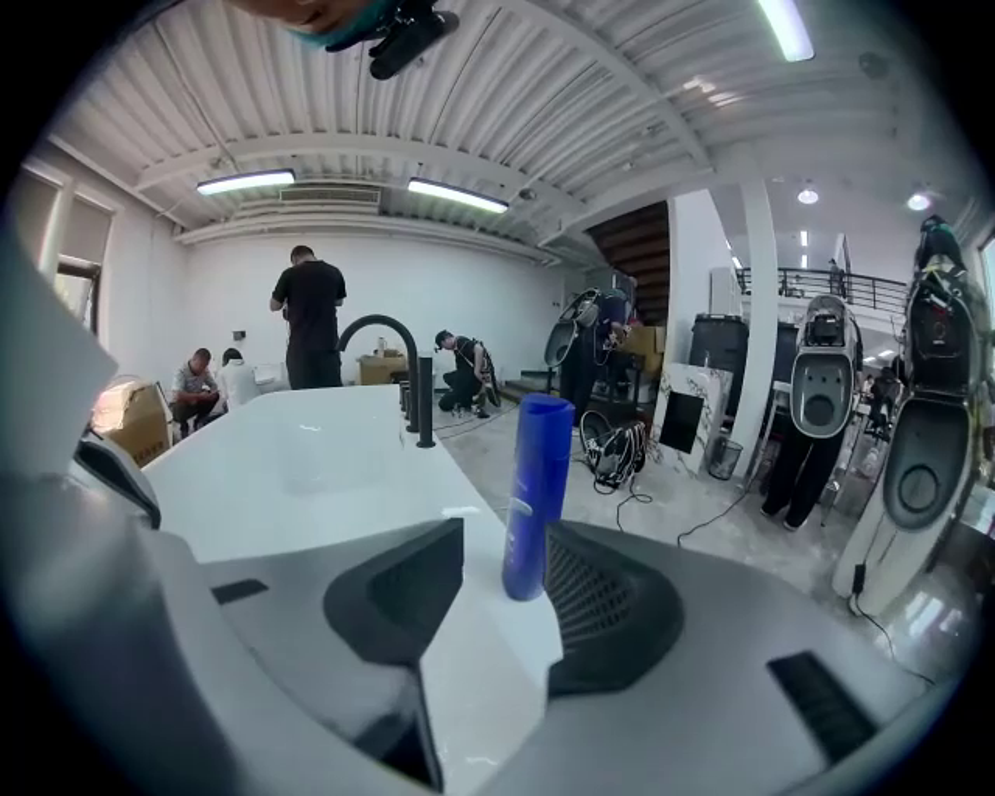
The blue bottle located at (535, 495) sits 15.1cm from the camera.
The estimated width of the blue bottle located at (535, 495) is 3.6cm.
